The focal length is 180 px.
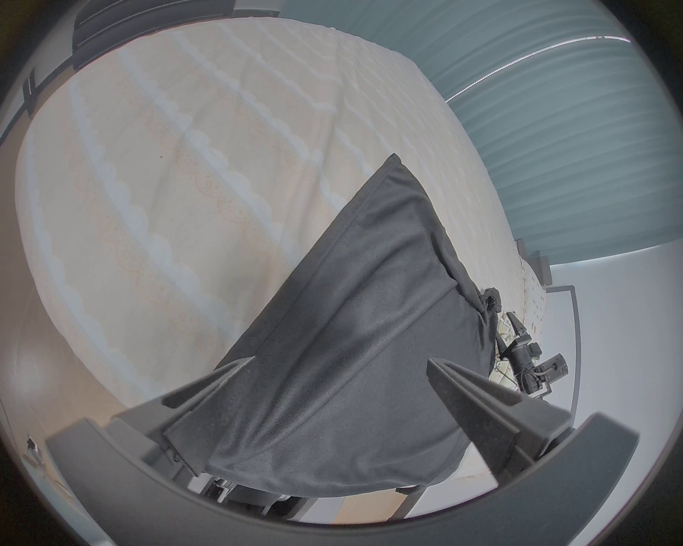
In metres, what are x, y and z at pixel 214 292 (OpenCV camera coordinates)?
(-0.084, 0.013, 0.109)

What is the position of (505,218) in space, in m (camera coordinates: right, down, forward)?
(1.031, -0.338, 0.892)

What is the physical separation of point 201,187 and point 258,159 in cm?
5.4

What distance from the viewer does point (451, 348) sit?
0.26m

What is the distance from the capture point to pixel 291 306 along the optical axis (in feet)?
0.44

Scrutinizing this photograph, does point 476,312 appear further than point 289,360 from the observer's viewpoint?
Yes

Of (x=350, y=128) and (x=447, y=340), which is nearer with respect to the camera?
(x=350, y=128)

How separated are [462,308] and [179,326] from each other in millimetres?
386

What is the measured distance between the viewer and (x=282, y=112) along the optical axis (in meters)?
0.15

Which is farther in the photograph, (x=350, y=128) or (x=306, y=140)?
(x=350, y=128)

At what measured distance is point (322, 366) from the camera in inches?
5.52

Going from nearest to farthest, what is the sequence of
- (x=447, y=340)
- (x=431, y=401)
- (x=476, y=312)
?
(x=431, y=401) < (x=447, y=340) < (x=476, y=312)

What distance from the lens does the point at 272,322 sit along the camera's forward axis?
0.12m

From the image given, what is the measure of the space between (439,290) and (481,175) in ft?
2.66

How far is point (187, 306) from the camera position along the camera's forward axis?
9.7cm

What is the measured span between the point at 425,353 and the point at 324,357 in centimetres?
15.1

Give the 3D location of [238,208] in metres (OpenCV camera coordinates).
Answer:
(-0.076, -0.048, 0.123)

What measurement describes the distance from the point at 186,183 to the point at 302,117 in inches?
5.60

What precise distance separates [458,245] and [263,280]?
353 mm

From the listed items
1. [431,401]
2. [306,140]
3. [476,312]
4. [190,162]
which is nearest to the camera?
[190,162]

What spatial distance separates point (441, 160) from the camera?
1.178ft

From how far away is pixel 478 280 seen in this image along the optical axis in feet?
1.23

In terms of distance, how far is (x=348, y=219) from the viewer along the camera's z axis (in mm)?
178
